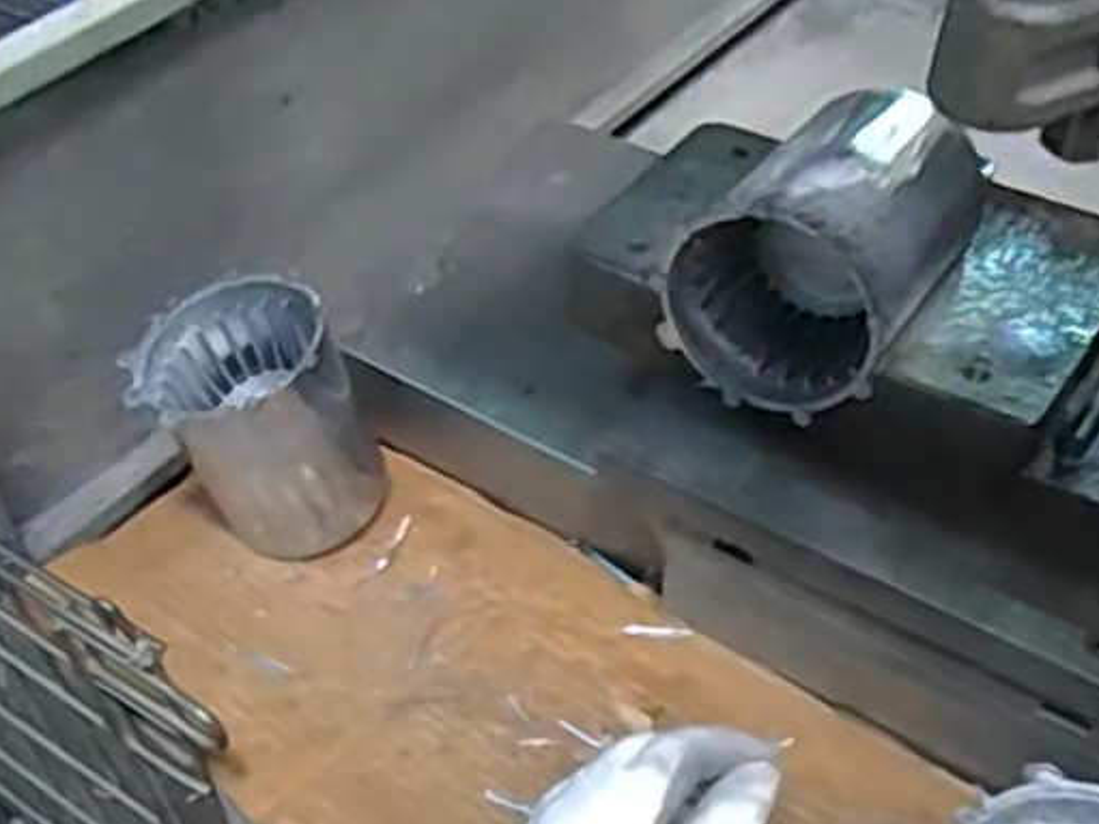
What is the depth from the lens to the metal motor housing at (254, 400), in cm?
62.4
